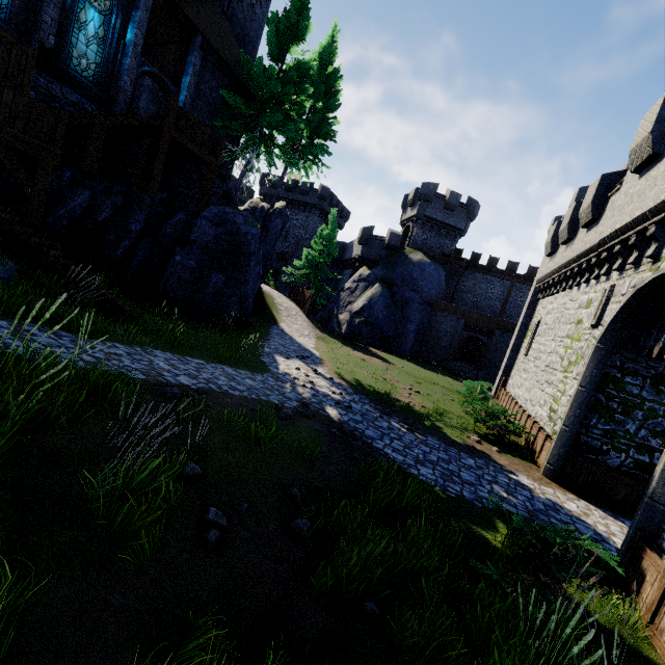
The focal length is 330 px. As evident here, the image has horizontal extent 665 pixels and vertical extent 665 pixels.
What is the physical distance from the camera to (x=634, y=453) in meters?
10.1

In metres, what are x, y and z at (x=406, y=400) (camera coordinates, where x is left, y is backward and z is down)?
(-3.36, -15.02, 3.08)

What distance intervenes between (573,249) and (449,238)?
69.9ft

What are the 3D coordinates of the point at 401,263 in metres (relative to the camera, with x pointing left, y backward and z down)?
(-6.99, -33.66, -6.99)

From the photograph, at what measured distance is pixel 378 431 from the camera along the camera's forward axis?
10109 millimetres

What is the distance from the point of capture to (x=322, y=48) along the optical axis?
2289 cm

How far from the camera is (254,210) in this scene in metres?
23.1

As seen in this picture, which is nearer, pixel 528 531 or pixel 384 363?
pixel 528 531

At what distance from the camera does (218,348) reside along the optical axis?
43.1ft

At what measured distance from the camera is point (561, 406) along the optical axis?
39.0 feet

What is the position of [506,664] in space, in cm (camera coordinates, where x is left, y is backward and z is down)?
(-192, -366, 366)

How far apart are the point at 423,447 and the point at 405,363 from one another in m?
15.9

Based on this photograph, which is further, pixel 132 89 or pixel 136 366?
pixel 132 89

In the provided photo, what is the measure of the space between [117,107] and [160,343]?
37.7ft

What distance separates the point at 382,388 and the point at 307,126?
63.8 ft

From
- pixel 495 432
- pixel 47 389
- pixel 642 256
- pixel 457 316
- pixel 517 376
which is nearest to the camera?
pixel 47 389

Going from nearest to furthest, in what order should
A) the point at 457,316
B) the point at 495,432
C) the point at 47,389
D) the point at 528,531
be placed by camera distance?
the point at 47,389 < the point at 528,531 < the point at 495,432 < the point at 457,316

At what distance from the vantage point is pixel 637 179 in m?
11.0

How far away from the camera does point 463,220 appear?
35.6 meters

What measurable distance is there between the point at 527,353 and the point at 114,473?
2097 centimetres

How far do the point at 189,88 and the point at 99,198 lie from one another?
323 inches

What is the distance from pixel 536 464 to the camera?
38.6 ft

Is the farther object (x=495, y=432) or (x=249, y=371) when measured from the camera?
(x=495, y=432)
